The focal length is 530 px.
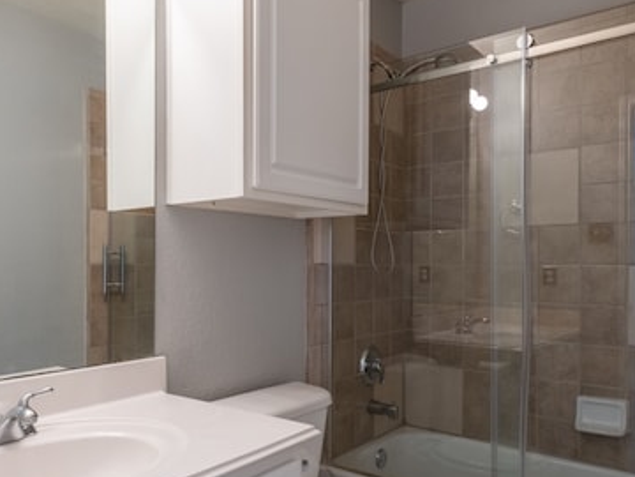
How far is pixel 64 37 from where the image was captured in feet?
4.23

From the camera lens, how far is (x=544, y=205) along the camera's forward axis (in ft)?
7.65

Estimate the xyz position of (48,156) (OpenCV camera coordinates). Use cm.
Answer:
(-65, -19, 123)

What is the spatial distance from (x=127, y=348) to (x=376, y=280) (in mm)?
1264

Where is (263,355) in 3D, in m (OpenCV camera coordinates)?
(-0.19, 0.42, 1.82)

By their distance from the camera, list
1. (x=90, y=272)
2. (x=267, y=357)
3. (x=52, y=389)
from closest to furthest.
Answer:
(x=52, y=389), (x=90, y=272), (x=267, y=357)

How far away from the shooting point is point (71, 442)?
1.00 m

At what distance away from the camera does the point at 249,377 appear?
1.75m

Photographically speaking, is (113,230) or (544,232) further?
(544,232)

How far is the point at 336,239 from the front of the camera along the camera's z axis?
2.14 meters

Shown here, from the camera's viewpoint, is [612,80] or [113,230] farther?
[612,80]

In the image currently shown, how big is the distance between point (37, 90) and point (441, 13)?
2.09 meters

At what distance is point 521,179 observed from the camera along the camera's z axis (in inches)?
85.6

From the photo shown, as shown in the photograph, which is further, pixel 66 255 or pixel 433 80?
pixel 433 80

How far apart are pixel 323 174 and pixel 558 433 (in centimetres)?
159

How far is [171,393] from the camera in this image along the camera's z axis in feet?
4.86

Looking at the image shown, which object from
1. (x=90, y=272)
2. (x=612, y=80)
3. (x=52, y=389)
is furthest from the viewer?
(x=612, y=80)

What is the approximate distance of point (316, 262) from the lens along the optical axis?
6.82 feet

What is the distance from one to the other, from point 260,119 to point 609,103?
1.62 metres

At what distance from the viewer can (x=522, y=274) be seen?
213cm

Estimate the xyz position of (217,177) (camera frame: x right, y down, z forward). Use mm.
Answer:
(-263, -154, 1368)

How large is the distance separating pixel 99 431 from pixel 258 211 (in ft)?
2.79

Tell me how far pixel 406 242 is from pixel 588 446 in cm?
113
